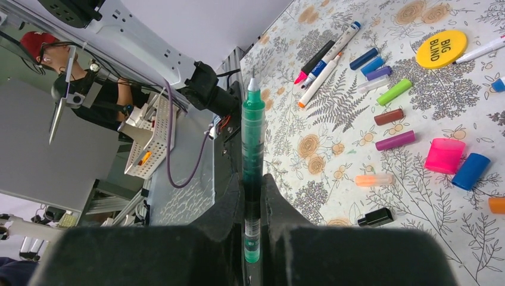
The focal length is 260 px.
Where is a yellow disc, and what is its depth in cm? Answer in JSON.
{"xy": [444, 47], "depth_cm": 29.5}
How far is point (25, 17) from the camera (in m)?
0.706
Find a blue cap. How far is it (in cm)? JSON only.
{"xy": [472, 169], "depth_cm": 21.9}
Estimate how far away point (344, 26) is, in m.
0.464
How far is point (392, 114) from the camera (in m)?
0.304
